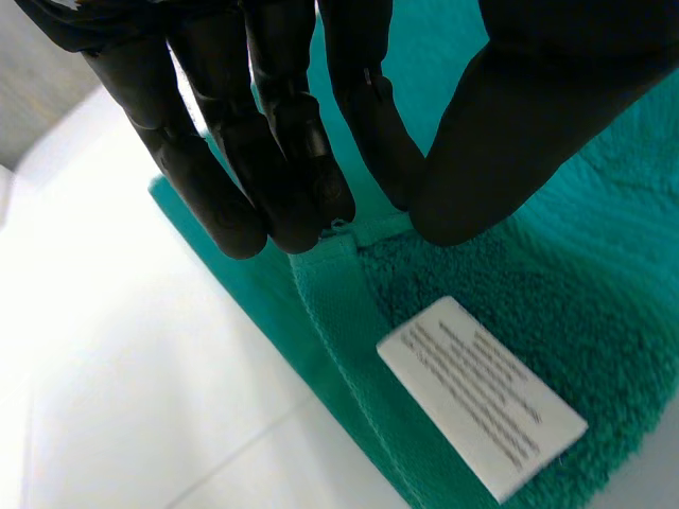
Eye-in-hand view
what is distance of the spot at (36, 382) to the camera
Give it in cm. Reply in plain English.
Looks like 25.1 cm.
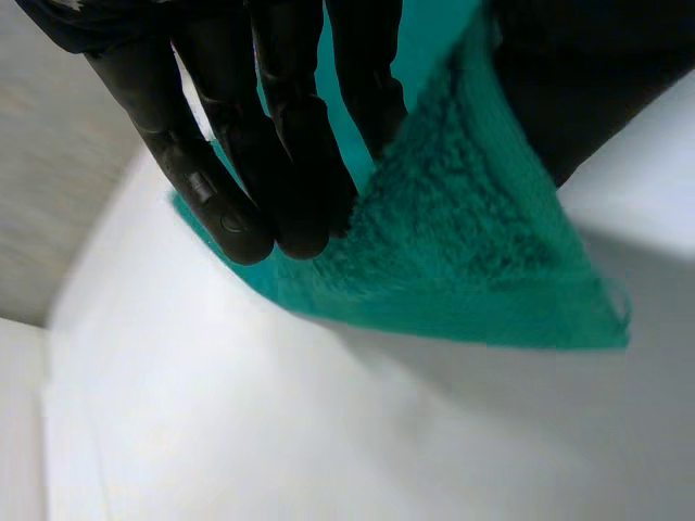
what is distance of the spot at (36, 269) to the camera
Give it in cm. Reply in plain English.
Looks like 57.2 cm.
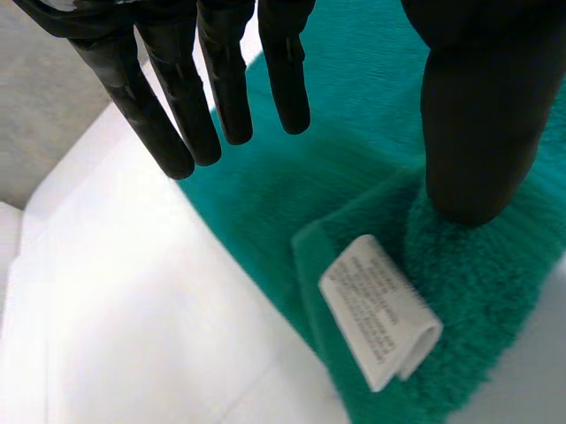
what is distance of the spot at (495, 229) to the camera
Give it in cm. Reply in plain English.
Looks like 13.0 cm.
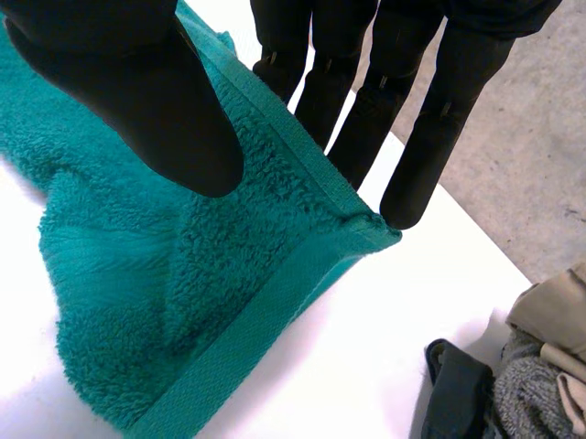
what is distance of the spot at (347, 282) to the camera
Give it in cm. Reply in plain English.
Looks like 27.9 cm.
